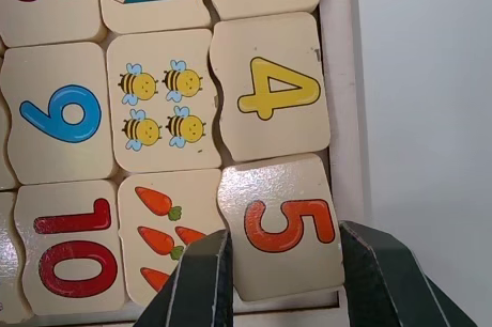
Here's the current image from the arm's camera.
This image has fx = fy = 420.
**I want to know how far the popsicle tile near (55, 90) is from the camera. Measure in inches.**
4.2 in

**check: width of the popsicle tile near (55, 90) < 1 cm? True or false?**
false

